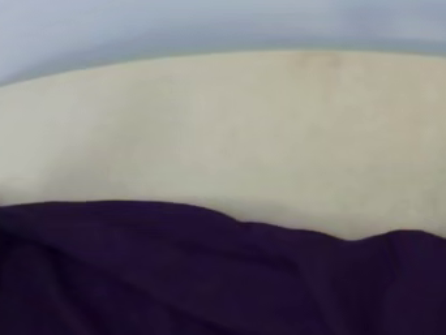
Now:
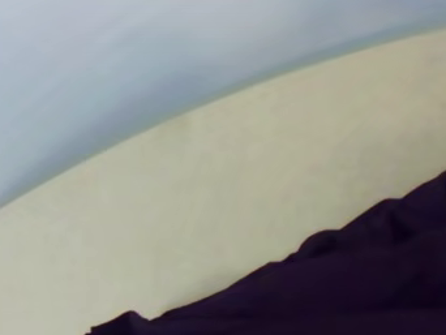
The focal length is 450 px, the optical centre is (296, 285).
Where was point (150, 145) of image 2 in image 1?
[278, 68]
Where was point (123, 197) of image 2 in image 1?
[224, 117]
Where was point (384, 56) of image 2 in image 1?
out of view
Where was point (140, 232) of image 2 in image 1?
[241, 170]
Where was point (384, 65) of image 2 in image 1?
out of view
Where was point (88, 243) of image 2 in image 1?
[156, 156]
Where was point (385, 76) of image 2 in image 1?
out of view
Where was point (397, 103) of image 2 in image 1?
out of view
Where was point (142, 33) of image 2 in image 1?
out of view
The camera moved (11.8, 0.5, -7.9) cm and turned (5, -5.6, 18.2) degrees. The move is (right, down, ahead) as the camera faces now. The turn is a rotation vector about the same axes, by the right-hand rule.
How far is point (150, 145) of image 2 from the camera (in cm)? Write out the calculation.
In image 1: (278, 68)
Lens distortion: too large to triangulate
Estimated depth: about 42.5 cm
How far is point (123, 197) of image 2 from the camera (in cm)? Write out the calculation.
In image 1: (224, 117)
Lens distortion: too large to triangulate
Estimated depth: about 42.4 cm
